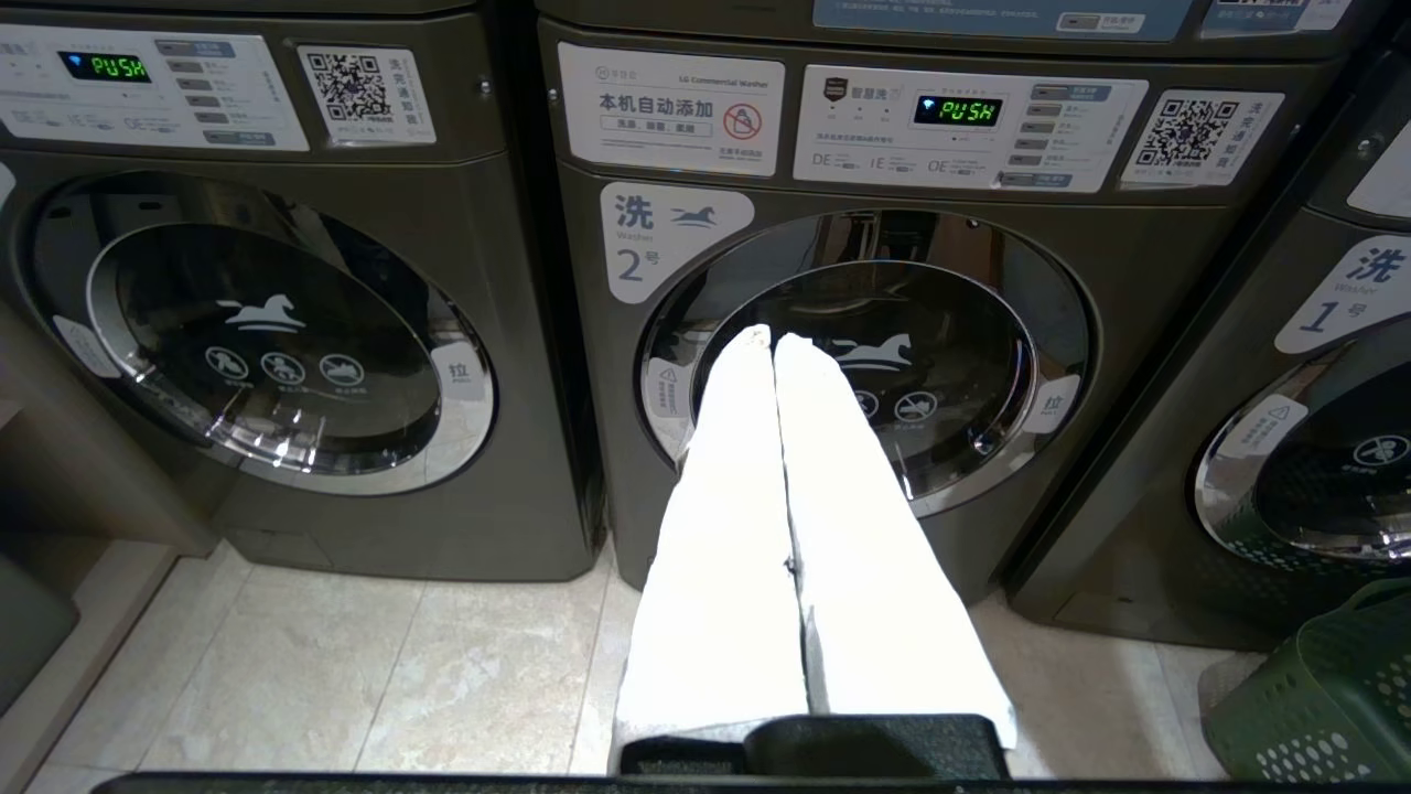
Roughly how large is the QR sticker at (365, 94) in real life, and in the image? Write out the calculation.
Physical span: about 9.6 cm
Opposite edges: (315, 95), (424, 94)
Span in pixels = sqrt((424 - 315)^2 + (95 - 94)^2) = 109 px
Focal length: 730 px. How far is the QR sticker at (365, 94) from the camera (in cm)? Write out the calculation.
Distance = focal length * physical span / span in pixels = 730 * 9.6 / 109 = 64.3 cm
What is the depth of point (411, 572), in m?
1.298
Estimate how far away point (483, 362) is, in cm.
89.5
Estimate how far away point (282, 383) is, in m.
0.945
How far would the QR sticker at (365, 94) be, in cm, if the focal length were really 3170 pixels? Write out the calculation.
Distance = focal length * physical span / span in pixels = 3170 * 9.6 / 109 = 279.2 cm
